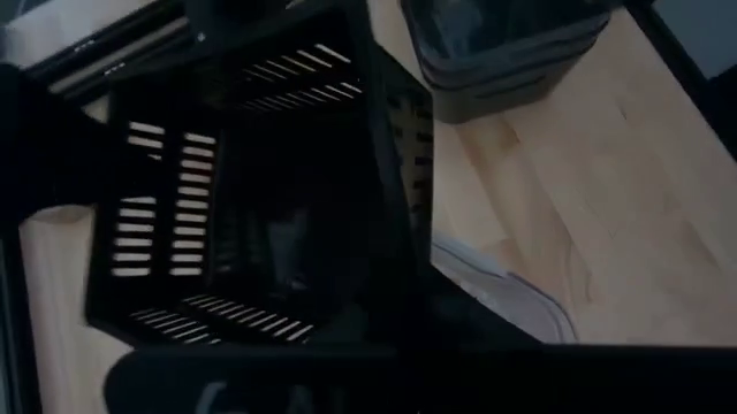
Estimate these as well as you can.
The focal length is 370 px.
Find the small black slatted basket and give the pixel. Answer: (249, 189)
